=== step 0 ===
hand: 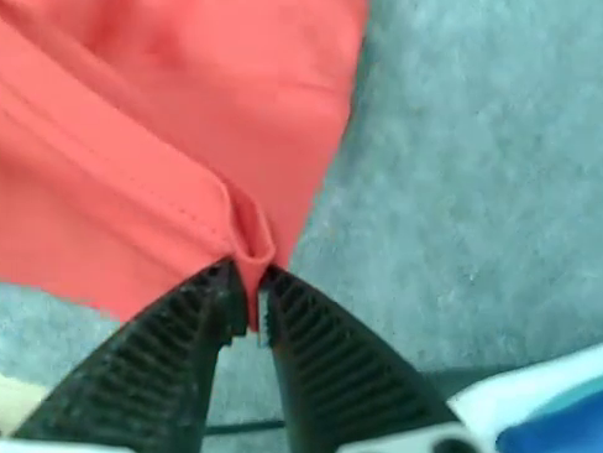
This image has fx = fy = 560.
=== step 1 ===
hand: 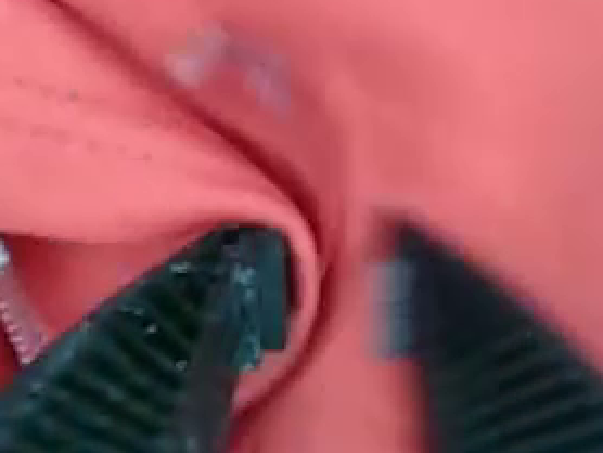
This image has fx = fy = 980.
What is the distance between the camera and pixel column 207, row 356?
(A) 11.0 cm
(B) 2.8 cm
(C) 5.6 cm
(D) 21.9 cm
(A)
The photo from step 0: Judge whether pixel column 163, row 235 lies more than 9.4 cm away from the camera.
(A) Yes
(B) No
(A)
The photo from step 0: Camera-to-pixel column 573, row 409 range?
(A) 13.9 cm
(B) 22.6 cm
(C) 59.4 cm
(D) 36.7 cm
(B)
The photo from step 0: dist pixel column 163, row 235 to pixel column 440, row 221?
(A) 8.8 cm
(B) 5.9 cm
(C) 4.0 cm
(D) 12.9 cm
(D)
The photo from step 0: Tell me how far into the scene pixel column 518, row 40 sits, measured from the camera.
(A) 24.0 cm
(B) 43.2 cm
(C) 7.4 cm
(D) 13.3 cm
(A)
